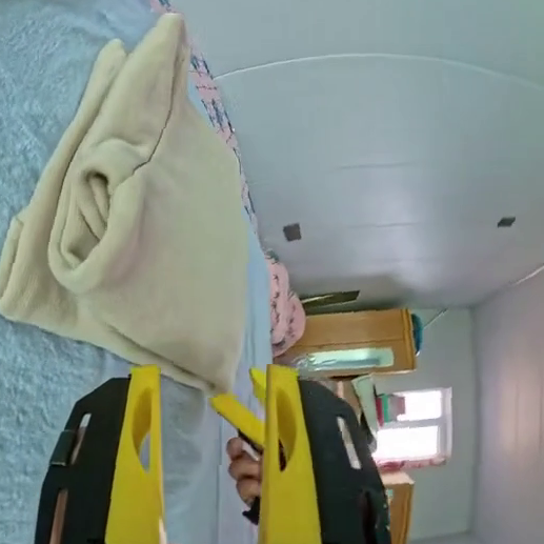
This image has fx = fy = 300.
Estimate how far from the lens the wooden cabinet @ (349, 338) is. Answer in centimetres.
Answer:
about 337.1 cm
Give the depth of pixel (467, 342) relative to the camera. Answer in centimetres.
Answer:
about 369.4 cm
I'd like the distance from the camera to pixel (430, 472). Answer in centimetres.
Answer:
about 318.0 cm
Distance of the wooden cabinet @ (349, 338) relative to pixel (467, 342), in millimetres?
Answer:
about 1876 mm
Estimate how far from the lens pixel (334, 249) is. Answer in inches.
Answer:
about 88.3 in
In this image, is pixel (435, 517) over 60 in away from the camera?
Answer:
yes
